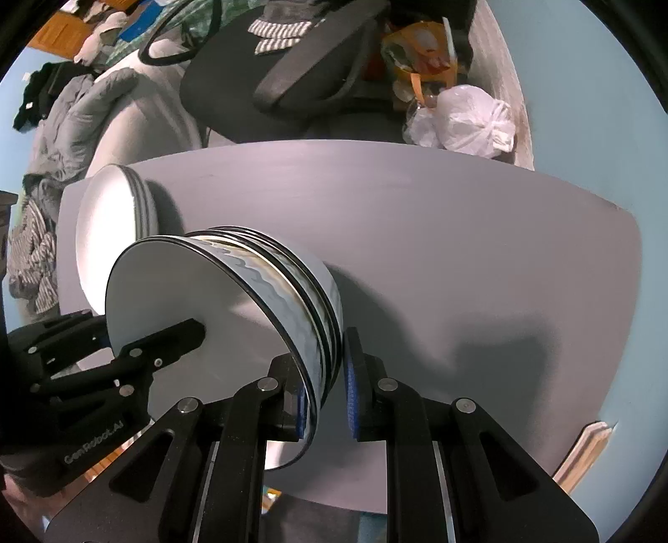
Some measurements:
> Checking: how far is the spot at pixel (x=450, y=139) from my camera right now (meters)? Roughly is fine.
0.50 m
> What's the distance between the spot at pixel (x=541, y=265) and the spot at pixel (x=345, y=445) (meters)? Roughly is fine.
0.23 m
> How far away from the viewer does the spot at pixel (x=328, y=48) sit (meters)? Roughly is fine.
0.23 m
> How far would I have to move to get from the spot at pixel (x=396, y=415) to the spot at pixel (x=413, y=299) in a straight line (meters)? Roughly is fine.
0.13 m
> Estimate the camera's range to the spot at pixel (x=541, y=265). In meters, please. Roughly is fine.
0.16 m
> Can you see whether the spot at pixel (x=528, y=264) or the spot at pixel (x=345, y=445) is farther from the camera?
the spot at pixel (x=345, y=445)
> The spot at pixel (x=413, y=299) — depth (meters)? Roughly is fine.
0.18 m
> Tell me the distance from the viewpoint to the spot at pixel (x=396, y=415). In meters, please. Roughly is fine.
0.06 m
